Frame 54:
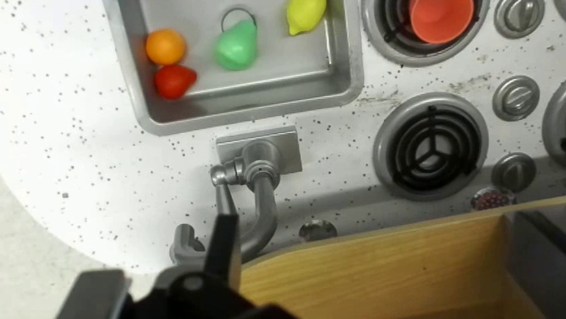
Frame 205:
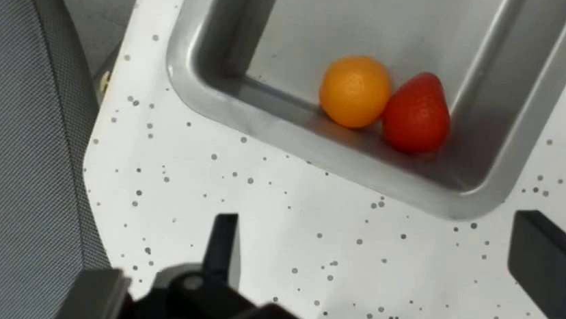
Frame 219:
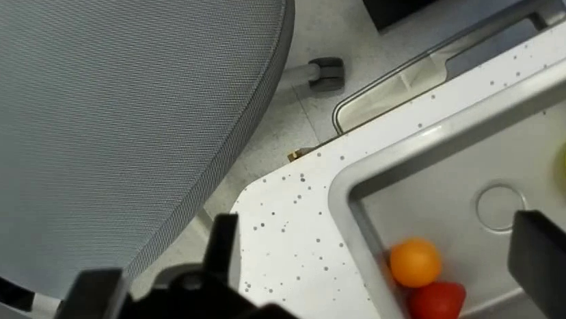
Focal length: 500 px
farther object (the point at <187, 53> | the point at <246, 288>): point at <187, 53>
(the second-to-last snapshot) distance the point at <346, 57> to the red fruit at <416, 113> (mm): 60
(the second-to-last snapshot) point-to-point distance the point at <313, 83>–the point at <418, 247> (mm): 112
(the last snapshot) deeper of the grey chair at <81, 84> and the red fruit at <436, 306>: grey chair
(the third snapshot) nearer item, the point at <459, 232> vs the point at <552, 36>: point at <552, 36>
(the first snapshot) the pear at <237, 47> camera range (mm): 540
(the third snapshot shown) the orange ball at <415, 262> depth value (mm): 391
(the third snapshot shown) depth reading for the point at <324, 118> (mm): 906
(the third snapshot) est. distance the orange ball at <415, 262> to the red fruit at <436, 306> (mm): 36
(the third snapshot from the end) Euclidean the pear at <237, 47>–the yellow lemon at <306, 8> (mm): 84
